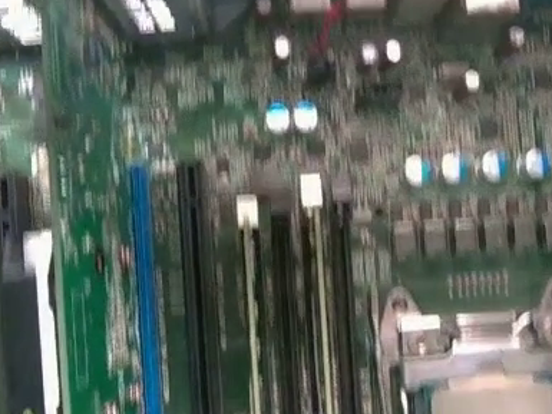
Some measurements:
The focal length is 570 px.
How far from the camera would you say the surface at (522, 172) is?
Around 19.4 centimeters.
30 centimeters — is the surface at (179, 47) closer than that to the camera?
Yes.
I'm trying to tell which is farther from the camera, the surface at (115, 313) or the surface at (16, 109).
The surface at (16, 109).
